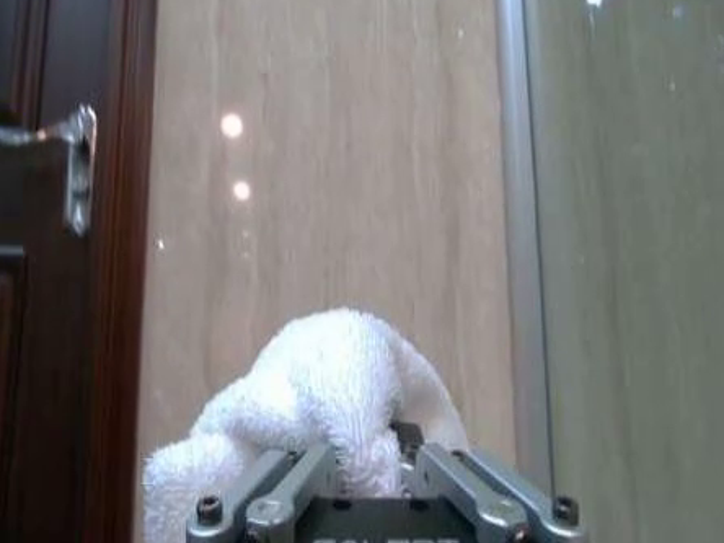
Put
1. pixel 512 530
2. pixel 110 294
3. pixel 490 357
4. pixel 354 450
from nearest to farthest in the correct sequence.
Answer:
pixel 512 530, pixel 354 450, pixel 110 294, pixel 490 357

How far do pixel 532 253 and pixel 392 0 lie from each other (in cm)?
36.5

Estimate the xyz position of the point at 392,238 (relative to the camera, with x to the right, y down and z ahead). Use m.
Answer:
(0.045, -0.037, 0.766)

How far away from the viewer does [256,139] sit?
2.449ft

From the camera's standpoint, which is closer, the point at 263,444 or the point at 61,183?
the point at 263,444

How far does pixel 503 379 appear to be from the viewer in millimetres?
767

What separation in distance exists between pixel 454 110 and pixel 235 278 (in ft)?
1.267

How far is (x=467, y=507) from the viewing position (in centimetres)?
13.9

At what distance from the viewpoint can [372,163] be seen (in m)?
0.777

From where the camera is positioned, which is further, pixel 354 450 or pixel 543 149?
pixel 543 149

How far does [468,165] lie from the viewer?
2.656ft

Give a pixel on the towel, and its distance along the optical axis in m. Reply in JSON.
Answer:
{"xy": [312, 397], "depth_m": 0.176}

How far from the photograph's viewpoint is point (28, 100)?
78.7 cm

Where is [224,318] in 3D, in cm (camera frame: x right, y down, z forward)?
(-18.5, 4.7, 70.1)

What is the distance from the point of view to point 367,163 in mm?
775

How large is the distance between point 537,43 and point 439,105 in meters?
0.173

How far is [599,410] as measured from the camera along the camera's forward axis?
2.622 feet

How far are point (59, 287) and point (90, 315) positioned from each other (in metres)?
0.135
